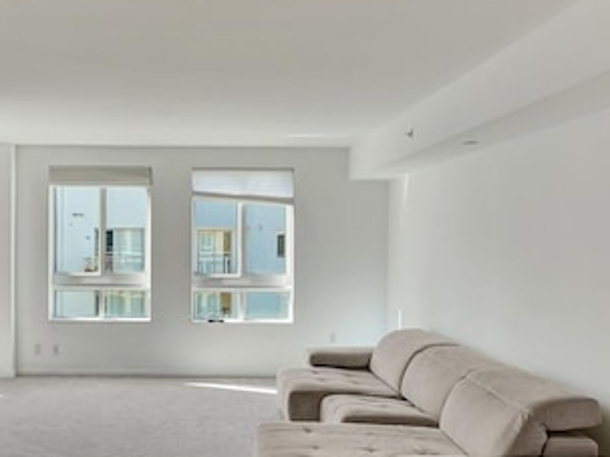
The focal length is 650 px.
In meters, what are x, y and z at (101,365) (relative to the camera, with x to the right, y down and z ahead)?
(-2.26, 1.52, 6.92)

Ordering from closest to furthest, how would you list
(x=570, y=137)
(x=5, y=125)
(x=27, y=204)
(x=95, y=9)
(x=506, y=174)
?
(x=95, y=9) → (x=570, y=137) → (x=506, y=174) → (x=5, y=125) → (x=27, y=204)

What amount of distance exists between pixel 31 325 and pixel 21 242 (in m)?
0.92

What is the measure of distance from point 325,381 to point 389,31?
2.77 meters

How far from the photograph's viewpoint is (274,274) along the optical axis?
7.39 metres

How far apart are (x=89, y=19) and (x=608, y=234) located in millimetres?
2715

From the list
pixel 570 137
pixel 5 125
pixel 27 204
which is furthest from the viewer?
pixel 27 204

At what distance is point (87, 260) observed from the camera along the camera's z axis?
7034 mm

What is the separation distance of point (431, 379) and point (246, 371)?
10.4 feet

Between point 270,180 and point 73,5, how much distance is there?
4.74m

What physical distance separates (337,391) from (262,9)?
2945 mm

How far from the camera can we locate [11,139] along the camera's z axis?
252 inches

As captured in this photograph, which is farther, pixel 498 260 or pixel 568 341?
pixel 498 260

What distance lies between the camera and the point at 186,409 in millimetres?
5640

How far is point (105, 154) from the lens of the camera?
22.8ft

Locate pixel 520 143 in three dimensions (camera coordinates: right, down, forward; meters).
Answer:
(1.35, -0.54, 4.41)

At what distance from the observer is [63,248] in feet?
23.0

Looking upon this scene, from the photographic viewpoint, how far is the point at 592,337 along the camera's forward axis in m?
3.61

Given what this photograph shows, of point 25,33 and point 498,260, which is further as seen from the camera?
point 498,260

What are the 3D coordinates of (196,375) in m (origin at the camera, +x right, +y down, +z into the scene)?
(-1.22, 1.63, 7.08)

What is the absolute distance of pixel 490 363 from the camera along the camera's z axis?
4.32 metres

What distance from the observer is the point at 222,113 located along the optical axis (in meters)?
5.18

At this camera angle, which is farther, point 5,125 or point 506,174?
point 5,125
